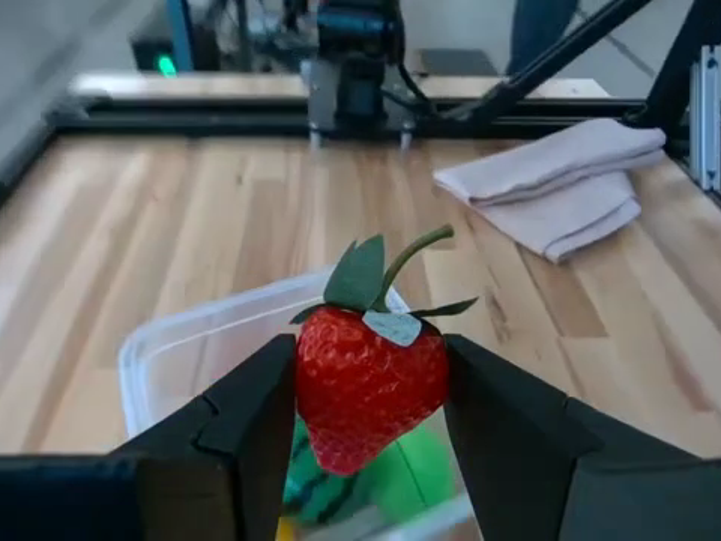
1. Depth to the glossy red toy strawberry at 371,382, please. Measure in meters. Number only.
0.09
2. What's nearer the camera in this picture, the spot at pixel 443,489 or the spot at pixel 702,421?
spot at pixel 443,489
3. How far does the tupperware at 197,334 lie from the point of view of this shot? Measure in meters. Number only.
0.37
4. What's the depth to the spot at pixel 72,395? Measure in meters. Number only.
0.32
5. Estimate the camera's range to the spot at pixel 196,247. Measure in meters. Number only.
0.44
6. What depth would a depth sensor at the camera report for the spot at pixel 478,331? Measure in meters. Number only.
0.38
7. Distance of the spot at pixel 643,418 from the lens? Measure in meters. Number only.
0.33
